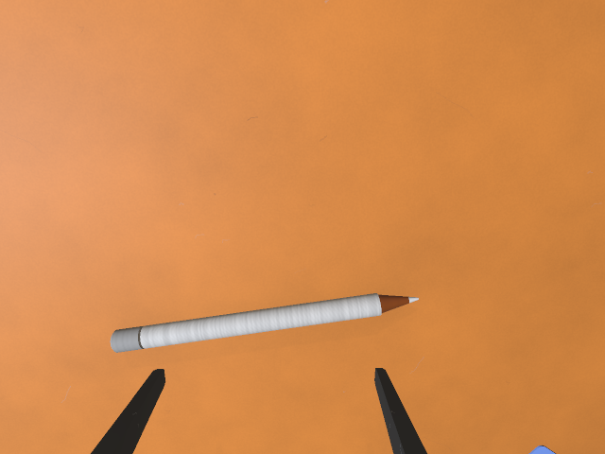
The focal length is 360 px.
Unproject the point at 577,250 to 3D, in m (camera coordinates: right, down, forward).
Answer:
(0.126, 0.011, 0.167)

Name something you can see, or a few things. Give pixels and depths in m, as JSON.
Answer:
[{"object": "pen", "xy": [255, 322], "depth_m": 0.161}]

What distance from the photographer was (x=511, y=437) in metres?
0.199

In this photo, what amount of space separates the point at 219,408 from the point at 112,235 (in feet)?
0.334

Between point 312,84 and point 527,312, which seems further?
point 527,312

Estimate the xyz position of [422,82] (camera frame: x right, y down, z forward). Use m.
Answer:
(0.047, -0.057, 0.143)

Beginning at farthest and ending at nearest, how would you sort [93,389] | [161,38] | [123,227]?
[93,389] → [123,227] → [161,38]

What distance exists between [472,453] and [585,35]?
209 millimetres

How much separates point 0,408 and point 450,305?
227 millimetres

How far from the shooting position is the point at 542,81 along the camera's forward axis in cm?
14.5

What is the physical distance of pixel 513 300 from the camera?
174 mm

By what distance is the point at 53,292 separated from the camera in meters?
0.164

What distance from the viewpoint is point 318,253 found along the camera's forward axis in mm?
163

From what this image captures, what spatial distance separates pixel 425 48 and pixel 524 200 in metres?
0.078

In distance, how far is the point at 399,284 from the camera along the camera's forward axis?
16.9cm

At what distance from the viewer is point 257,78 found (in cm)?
14.1

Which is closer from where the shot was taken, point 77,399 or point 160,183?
point 160,183

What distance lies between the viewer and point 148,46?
0.447 feet
